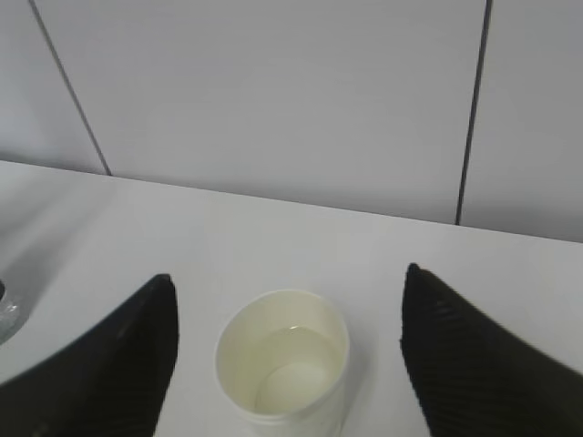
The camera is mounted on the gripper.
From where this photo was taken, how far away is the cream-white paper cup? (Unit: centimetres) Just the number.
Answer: 29.8
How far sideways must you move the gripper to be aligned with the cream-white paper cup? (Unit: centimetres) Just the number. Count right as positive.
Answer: -0.1
